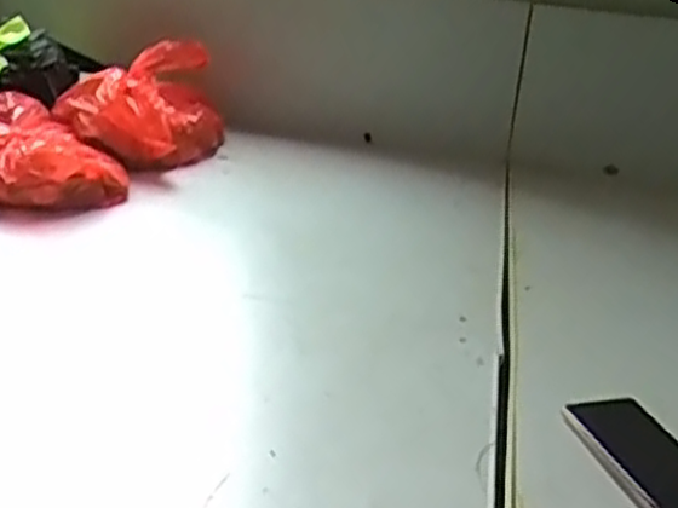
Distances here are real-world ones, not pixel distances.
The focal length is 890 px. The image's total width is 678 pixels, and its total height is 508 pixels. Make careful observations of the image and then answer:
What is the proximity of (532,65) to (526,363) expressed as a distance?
59.4 centimetres

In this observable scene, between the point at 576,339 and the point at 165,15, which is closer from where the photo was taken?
the point at 576,339

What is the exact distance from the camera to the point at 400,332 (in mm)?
863

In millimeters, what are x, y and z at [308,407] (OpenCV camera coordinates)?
(-26, 127, 740)

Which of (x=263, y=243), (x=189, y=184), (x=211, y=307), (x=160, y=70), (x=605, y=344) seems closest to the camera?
(x=605, y=344)

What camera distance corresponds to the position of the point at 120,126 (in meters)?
1.18

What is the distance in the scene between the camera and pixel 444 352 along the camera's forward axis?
0.84 metres

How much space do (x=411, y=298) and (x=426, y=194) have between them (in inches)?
11.75

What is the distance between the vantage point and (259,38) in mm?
1493

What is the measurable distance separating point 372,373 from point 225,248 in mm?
300

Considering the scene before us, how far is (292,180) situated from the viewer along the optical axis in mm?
1236

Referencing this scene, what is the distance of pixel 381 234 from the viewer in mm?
1057

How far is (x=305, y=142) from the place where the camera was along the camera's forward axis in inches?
59.13

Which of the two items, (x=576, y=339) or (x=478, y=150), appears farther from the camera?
(x=478, y=150)

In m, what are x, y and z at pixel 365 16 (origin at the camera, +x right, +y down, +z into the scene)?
(0.039, -0.357, 1.337)

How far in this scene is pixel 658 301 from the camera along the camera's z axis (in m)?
0.64

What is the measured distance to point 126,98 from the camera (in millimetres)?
1200

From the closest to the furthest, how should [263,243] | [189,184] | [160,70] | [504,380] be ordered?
[504,380]
[263,243]
[189,184]
[160,70]

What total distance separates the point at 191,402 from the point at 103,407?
70 mm

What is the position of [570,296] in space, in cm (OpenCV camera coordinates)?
(21.2, 3.9, 81.2)

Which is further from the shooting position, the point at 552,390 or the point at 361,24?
the point at 361,24

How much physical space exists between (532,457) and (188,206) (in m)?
0.57

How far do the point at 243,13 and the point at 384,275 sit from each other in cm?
71.0
